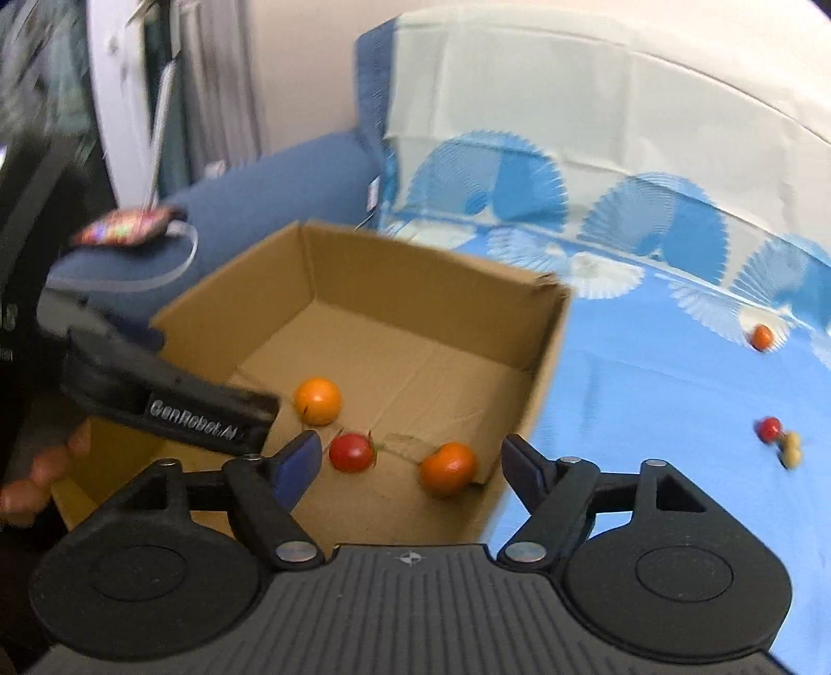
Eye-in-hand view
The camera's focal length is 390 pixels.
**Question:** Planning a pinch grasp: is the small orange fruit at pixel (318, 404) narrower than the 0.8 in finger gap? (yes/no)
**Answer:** no

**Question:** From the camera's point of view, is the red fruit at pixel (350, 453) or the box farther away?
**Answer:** The box sits farther back.

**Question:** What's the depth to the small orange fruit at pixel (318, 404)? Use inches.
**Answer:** Maybe 12.0 in.

